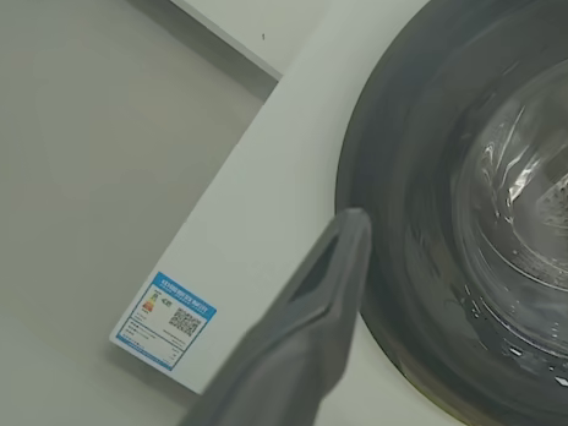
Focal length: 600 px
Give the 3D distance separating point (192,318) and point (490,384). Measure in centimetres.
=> About 28.3 centimetres.
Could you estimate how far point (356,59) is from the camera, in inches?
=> About 18.3 inches.
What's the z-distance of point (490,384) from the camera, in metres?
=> About 0.522 metres.
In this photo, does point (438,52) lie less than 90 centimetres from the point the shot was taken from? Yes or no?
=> Yes.
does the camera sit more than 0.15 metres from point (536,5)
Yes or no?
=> Yes.
